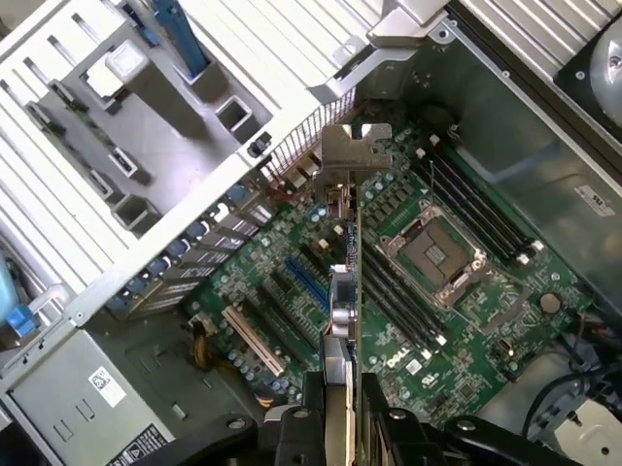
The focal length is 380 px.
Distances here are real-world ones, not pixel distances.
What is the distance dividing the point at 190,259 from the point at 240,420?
0.23 metres

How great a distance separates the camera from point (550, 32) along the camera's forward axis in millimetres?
438

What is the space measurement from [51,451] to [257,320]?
19.5 centimetres

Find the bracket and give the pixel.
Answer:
[356, 146]

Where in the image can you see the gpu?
(342,290)

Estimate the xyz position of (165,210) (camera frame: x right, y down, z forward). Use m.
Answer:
(-0.163, -0.031, 0.431)

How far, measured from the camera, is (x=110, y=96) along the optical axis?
42.8 cm

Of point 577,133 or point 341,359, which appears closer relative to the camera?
point 341,359

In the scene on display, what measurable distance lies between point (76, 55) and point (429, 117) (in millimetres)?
413

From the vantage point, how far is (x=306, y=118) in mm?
258

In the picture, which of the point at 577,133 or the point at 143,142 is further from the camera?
the point at 143,142

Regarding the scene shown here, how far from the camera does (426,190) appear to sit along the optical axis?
399 mm

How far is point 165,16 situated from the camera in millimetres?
312

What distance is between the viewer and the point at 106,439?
0.25 meters

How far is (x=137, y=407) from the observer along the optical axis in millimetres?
251

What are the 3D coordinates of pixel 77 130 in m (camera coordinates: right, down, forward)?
(-0.257, -0.118, 0.418)

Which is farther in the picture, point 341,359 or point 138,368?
point 138,368

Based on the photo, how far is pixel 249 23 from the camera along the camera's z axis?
45.4 cm

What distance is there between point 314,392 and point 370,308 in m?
0.28
